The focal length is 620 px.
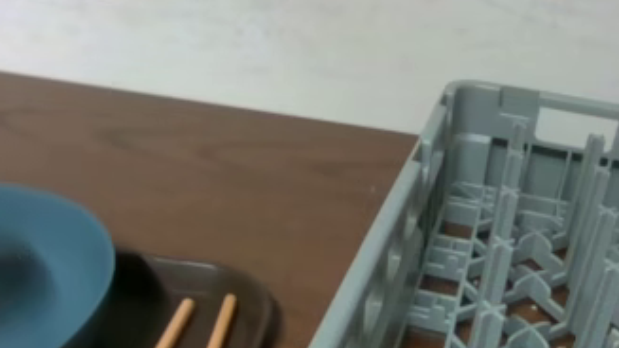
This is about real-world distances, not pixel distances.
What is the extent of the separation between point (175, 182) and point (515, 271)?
0.913 ft

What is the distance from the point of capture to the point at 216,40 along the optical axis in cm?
62.8

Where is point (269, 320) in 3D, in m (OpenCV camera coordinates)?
(-0.022, 0.086, 0.362)

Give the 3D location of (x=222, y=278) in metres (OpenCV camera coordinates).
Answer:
(-0.051, 0.065, 0.385)

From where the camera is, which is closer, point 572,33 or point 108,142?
point 572,33

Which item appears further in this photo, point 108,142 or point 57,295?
point 108,142

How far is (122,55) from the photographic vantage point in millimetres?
666

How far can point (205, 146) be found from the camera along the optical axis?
0.57 metres

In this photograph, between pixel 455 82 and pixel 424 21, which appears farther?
pixel 424 21

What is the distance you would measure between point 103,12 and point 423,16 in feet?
1.04

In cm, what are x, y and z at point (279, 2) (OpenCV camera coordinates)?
(-2.5, -15.8, 59.4)

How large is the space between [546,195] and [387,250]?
0.854 feet

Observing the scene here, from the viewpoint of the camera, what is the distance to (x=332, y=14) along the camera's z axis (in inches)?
22.95

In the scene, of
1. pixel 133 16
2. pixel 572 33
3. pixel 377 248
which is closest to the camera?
pixel 377 248

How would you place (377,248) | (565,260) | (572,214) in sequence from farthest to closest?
(572,214) → (565,260) → (377,248)

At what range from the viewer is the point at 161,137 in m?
0.59

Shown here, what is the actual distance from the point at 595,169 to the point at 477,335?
199 mm

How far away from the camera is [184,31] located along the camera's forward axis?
2.081ft

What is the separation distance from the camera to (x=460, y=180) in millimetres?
487

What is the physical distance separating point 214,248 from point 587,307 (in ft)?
0.81

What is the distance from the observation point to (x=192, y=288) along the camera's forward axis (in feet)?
1.26

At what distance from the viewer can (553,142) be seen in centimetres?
46.7

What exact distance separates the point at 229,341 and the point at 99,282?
0.07 metres
